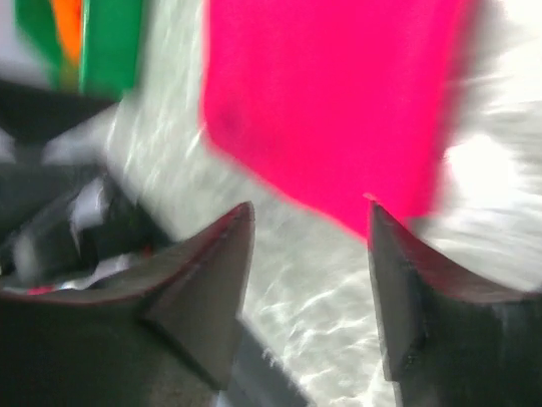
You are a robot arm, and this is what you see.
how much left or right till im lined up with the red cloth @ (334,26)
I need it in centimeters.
1.0 cm to the right

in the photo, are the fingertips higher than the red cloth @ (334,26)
No

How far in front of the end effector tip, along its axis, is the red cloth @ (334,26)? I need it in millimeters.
About 135 mm

